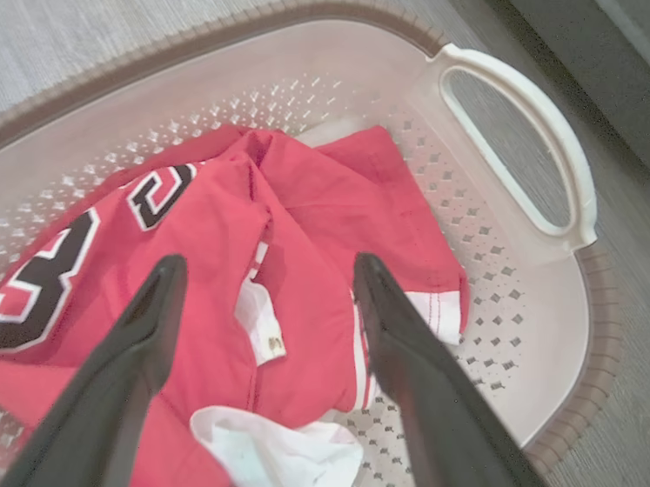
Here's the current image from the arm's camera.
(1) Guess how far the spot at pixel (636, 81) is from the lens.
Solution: 313mm
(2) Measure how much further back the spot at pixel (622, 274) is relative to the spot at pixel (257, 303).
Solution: 203mm
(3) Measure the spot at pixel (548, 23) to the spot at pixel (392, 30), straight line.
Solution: 204mm
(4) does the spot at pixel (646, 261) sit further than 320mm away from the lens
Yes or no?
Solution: yes
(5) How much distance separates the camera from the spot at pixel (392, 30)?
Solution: 216mm
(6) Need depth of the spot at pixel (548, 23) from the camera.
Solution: 343mm
